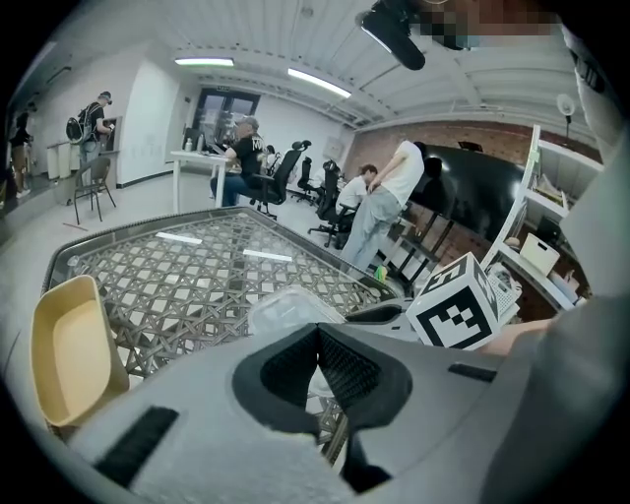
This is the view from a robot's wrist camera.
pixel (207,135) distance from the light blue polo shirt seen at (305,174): No light blue polo shirt in view
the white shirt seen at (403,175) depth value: 102.8 centimetres
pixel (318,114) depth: 356.4 centimetres
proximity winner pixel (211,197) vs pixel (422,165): Pixel (422,165)
